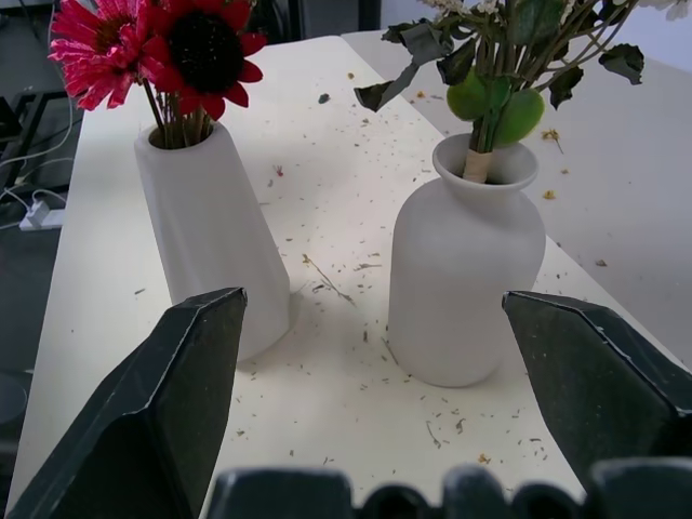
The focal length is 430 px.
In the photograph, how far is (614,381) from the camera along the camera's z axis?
0.07 m

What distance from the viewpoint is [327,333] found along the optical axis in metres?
0.30

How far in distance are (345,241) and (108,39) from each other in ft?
0.77

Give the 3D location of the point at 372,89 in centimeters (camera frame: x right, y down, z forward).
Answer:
(1.3, -7.0, 17.6)

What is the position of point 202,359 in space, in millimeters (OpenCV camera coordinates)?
(-24, 17, 73)

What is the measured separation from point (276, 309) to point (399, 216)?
10.1cm

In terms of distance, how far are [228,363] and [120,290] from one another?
283mm

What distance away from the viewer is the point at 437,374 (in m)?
0.25

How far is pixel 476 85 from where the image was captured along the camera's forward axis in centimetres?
17.5

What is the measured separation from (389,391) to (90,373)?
197 millimetres

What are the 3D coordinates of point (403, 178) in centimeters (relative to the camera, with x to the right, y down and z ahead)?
(6.4, -8.2, 43.3)

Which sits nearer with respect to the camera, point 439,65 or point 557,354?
point 557,354

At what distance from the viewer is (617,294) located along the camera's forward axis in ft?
1.06

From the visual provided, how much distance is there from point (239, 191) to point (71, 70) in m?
0.09

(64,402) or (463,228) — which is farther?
(64,402)

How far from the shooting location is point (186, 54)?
0.531ft

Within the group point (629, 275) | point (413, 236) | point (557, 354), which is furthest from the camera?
point (629, 275)

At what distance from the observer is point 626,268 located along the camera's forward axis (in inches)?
13.55

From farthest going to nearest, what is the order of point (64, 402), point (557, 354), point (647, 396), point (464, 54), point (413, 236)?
point (64, 402), point (413, 236), point (464, 54), point (557, 354), point (647, 396)

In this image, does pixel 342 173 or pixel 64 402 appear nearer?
pixel 64 402

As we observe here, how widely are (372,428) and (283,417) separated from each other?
2.11 inches

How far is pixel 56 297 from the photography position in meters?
0.33

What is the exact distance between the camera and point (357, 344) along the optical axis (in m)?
0.29
